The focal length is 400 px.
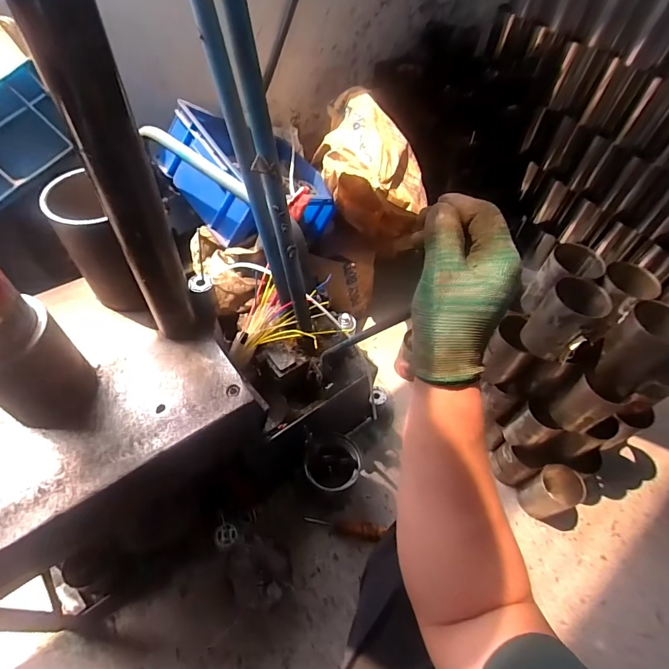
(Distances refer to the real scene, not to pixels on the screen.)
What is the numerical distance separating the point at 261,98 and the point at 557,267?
0.549 meters

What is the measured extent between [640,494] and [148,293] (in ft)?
3.801

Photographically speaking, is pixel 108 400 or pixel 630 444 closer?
pixel 108 400

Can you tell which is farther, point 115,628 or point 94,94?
point 115,628

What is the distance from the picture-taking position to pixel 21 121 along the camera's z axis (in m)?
0.594

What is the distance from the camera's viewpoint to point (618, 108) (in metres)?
1.097

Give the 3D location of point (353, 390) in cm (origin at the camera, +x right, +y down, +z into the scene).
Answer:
(4.9, 14.4, 104.0)

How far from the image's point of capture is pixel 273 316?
747 millimetres

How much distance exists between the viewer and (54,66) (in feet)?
1.111

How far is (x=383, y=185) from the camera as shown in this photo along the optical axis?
94.6 cm

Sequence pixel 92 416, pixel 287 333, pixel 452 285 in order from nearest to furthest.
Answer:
pixel 452 285
pixel 92 416
pixel 287 333

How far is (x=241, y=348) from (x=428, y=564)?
0.485 meters

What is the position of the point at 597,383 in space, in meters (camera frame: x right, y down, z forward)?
(0.540, 0.102, 0.831)

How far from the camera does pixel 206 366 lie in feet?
2.050

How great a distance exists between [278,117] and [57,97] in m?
0.952

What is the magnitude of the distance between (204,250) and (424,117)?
0.870 meters

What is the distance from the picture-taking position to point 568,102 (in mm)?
1178

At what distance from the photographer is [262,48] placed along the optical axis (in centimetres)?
104.7

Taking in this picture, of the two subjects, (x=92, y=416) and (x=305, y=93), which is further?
(x=305, y=93)

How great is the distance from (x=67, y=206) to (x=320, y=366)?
1.509 ft

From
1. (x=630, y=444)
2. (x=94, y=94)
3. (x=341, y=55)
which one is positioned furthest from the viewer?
(x=341, y=55)

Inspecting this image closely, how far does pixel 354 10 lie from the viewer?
3.712ft

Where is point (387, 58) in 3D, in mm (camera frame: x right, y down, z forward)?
(170, -888, 1300)
